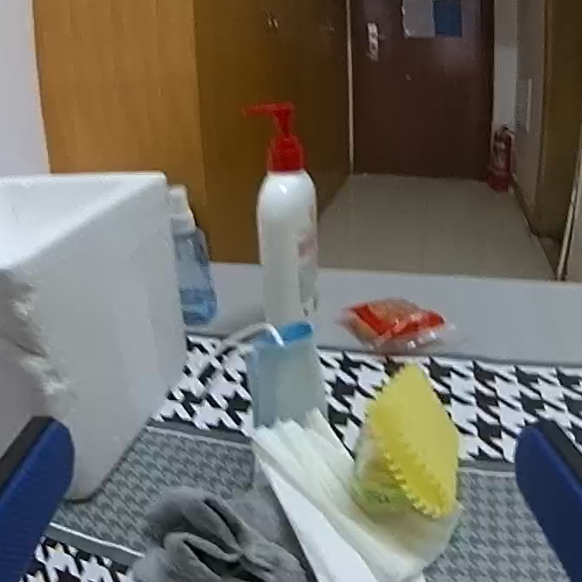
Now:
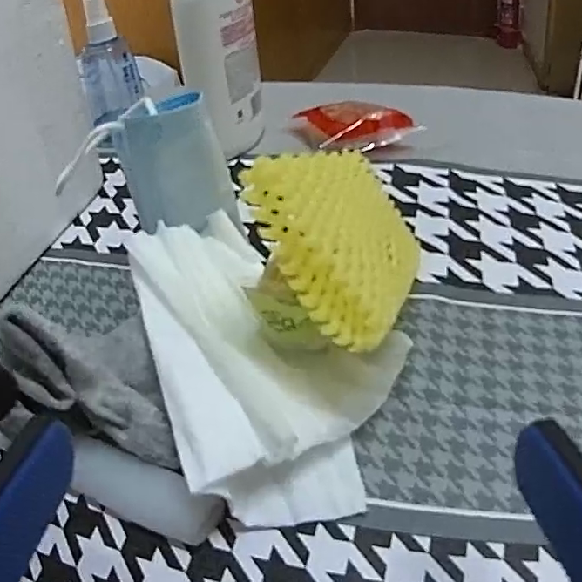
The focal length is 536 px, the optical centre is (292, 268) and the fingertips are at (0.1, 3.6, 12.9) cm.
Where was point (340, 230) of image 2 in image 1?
[427, 440]
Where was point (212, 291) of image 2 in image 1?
[321, 473]
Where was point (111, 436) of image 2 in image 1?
[261, 577]
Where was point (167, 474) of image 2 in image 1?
out of view
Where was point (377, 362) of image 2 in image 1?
[440, 521]
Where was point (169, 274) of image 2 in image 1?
[291, 461]
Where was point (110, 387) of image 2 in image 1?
[260, 543]
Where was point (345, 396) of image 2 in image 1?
[417, 544]
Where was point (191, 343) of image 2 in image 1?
[318, 513]
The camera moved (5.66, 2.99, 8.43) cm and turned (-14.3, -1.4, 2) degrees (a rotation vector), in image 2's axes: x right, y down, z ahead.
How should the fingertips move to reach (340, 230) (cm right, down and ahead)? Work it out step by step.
Same point in image 1: (427, 440)
Lens distortion: too large to triangulate
Depth ≈ 17.7 cm
Right of the camera = (x − centre x) × depth / focal length = (340 − 292) × 17.7 / 536 = 1.6 cm
Down from the camera = (y − centre y) × depth / focal length = (230 − 268) × 17.7 / 536 = -1.3 cm
Offset = (right, down, depth) − fingertips = (1.6, -1.3, 17.7) − (0.1, 3.6, 12.9) = (1.5, -4.9, 4.8) cm
If I closed now, would that point be between the fingertips? no
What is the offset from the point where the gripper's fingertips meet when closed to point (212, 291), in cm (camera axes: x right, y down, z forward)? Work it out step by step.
Same point in image 1: (321, 473)
Lens distortion: small
Without the rotation = (321, 473) rotated by (14.3, 1.4, -2) degrees = (337, 329)
Disparity in x = 337 − 212 = 125 px
Pixels from centre = 337 − 292 = 45 px
Depth = (focal length × move right − pixels from centre × move ahead) / disparity = (536 × 5.66 − 45 × 8.43) / 125 = (3033.76 − 379.35) / 125 = 2654.41 / 125 = 21.2 cm
Right of the camera = (x − centre x) × depth / focal length = (212 − 292) × 21.2 / 536 = -3.2 cm
Down from the camera = (y − centre y) × depth / focal length = (291 − 268) × 21.2 / 536 = 0.9 cm
Offset = (right, down, depth) − fingertips = (-3.2, 0.9, 21.2) − (0.1, 3.6, 12.9) = (-3.3, -2.7, 8.3) cm
If I closed now, would that point be between the fingertips? no
